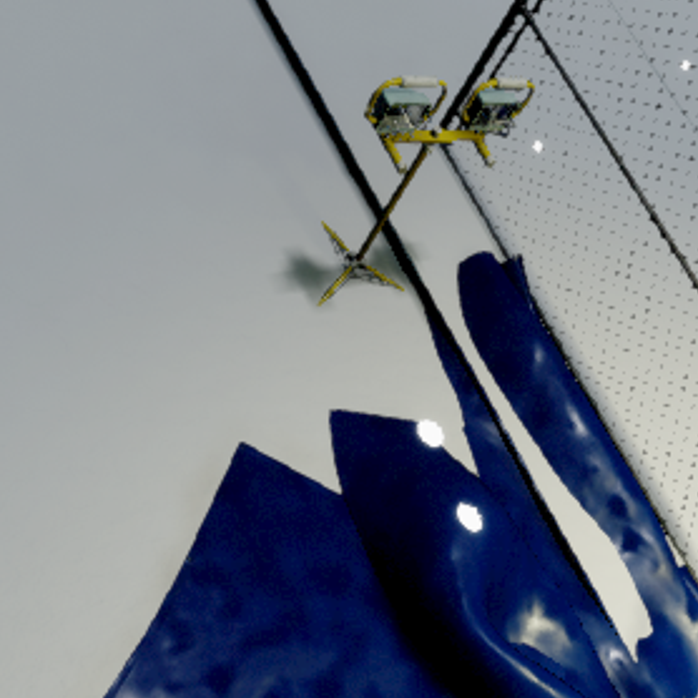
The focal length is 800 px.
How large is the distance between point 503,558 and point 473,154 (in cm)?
404

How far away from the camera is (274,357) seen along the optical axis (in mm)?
5710

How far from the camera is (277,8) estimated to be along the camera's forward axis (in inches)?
297

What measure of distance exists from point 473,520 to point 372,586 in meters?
1.74

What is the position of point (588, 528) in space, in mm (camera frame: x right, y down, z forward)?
(1809, 1353, 5732)

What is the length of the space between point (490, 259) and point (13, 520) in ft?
13.1

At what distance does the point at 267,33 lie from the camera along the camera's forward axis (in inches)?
297

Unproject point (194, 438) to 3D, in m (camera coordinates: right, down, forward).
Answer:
(-0.93, 0.58, 5.14)

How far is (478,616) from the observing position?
457 centimetres

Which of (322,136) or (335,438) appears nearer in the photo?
(335,438)

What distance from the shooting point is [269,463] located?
521 centimetres

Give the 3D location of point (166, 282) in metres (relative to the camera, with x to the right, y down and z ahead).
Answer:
(-1.18, -0.41, 5.72)

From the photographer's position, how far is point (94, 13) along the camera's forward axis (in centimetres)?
684

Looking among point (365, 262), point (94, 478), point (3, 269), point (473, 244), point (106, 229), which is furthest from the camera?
point (473, 244)

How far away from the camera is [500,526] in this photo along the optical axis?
16.6ft

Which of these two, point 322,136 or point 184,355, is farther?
point 322,136

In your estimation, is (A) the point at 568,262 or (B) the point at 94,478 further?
(A) the point at 568,262

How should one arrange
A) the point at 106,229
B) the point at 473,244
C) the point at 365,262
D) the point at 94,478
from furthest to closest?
the point at 473,244 > the point at 365,262 > the point at 106,229 > the point at 94,478

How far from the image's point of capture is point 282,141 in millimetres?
6886

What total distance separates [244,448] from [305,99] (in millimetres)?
3436

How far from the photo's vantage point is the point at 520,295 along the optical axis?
646 centimetres

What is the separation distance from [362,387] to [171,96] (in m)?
2.72

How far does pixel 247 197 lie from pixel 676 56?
7.50 metres
